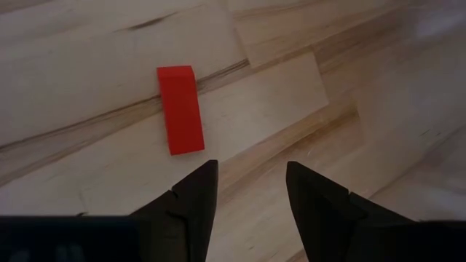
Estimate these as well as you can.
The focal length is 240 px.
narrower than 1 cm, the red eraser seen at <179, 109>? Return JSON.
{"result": false}

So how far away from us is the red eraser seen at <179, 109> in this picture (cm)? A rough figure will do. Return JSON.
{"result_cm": 13}

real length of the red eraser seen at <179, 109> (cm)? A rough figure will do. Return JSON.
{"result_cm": 5}

